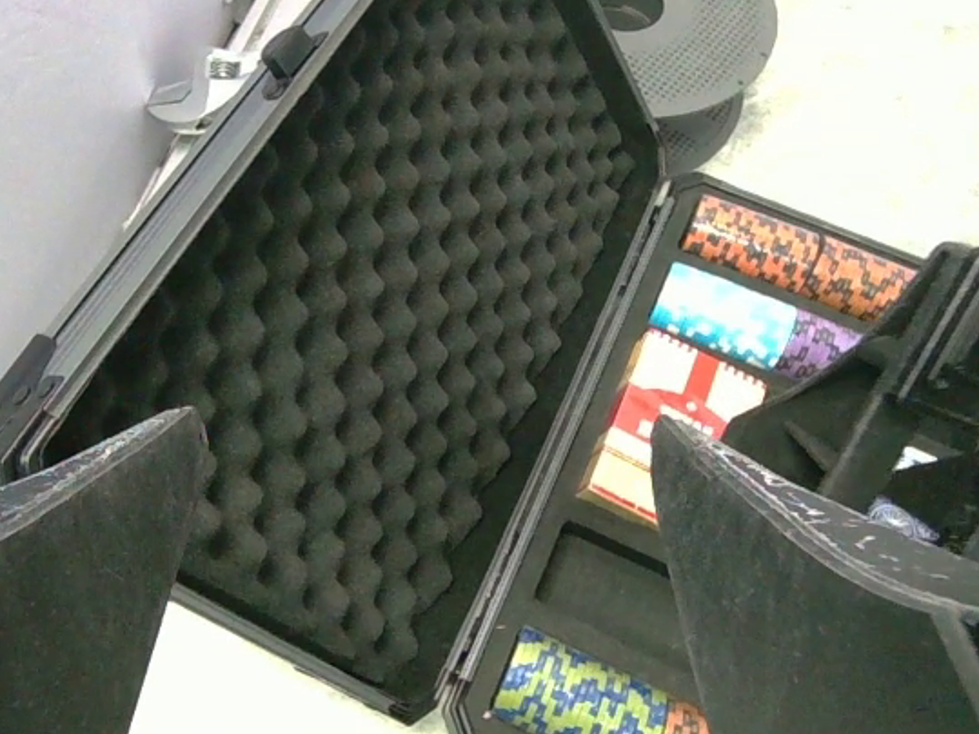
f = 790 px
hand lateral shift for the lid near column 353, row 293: 1.4 inches left
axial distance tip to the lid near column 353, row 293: 5.2 inches
